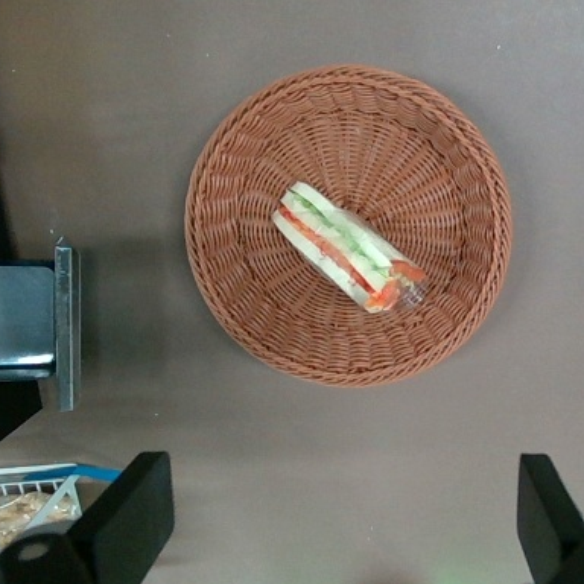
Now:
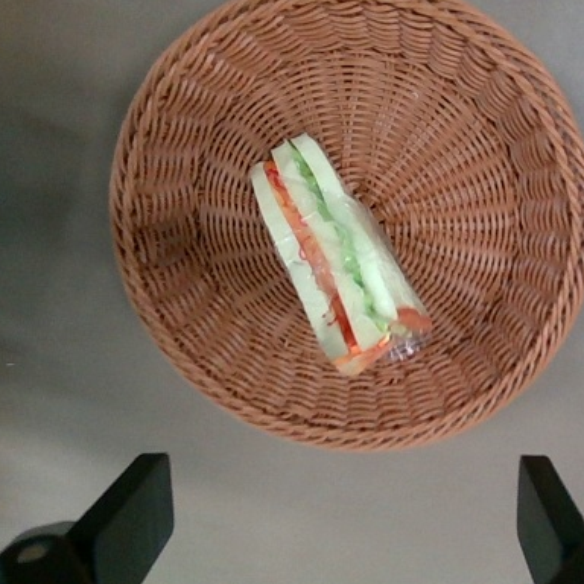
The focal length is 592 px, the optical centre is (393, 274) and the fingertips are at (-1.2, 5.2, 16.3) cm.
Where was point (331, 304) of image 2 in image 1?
[350, 274]
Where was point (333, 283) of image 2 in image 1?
[347, 261]
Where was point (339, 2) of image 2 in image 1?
[289, 94]
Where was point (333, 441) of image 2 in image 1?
[390, 376]
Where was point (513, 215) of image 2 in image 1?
[450, 182]
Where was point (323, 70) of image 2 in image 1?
[294, 138]
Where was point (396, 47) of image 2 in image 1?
[334, 106]
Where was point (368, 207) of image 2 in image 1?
[355, 212]
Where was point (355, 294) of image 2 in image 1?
[362, 262]
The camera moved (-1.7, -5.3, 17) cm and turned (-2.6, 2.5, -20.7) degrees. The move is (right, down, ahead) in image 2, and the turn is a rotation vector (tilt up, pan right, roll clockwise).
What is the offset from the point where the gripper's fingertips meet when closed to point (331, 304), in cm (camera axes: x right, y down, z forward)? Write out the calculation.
Match in image 1: (350, 274)
Lens distortion: small
Without the rotation = (350, 274) rotated by (2.6, -2.5, 20.7) degrees = (332, 228)
Parallax in y = 228 - 304 = -76 px
Pixels from centre = 228 - 274 = -46 px
Depth = (focal length * move down - pixels from centre * move ahead) / parallax = (592 * (-5.3) - (-46) * 17) / (-76) = (-3137.6 - (-782)) / (-76) = -2355.6 / (-76) = 31.0 cm
Right of the camera = (x - centre x) * depth / focal length = (331 - 393) * 31.0 / 592 = -3.2 cm
Down from the camera = (y - centre y) * depth / focal length = (304 - 274) * 31.0 / 592 = 1.6 cm
Offset = (right, down, depth) - fingertips = (-3.2, 1.6, 31.0) - (-1.2, 5.2, 16.3) = (-2.0, -3.6, 14.7) cm
Between the fingers? no
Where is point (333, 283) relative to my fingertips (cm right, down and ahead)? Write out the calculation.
Match in image 1: (347, 261)
Lens distortion: small
Without the rotation = (347, 261) rotated by (2.6, -2.5, 20.7) degrees = (334, 214)
Parallax in y = 214 - 283 = -69 px
Pixels from centre = 214 - 274 = -60 px
Depth = (focal length * move down - pixels from centre * move ahead) / parallax = (592 * (-5.3) - (-60) * 17) / (-69) = (-3137.6 - (-1020)) / (-69) = -2117.6 / (-69) = 30.7 cm
Right of the camera = (x - centre x) * depth / focal length = (333 - 393) * 30.7 / 592 = -3.1 cm
Down from the camera = (y - centre y) * depth / focal length = (283 - 274) * 30.7 / 592 = 0.5 cm
Offset = (right, down, depth) - fingertips = (-3.1, 0.5, 30.7) - (-1.2, 5.2, 16.3) = (-1.9, -4.7, 14.4) cm
Between the fingers? no
